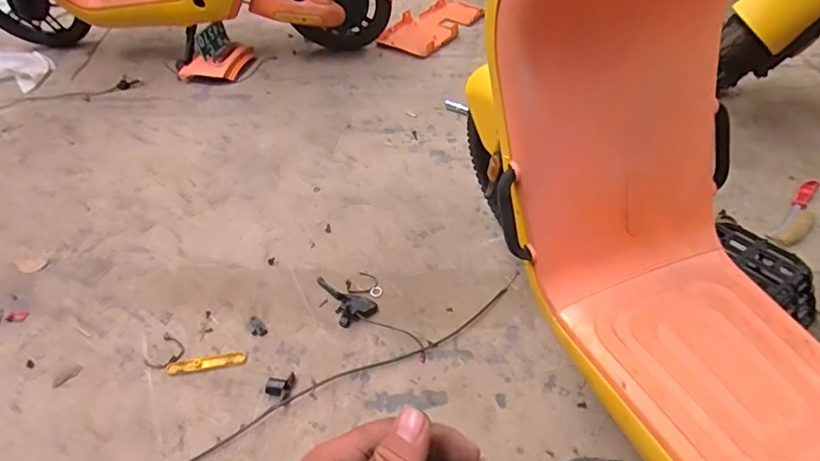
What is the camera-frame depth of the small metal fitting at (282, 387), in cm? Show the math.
Opposite edges: (265, 385), (294, 385)
True size across the line of sight ≈ 5.6 cm
Size in the image = 294 − 265 = 29 px
Focal length ≈ 540 px
Distance = focal length × true size ÷ size in the image = 540 × 5.6 ÷ 29 = 104.3 cm
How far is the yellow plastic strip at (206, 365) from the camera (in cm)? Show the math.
Opposite edges: (165, 369), (246, 357)
True size across the line of sight ≈ 16.6 cm
Size in the image = √((246 − 165)² + (369 − 357)²) = 82 px
Distance = focal length × true size ÷ size in the image = 540 × 16.6 ÷ 82 = 109.3 cm
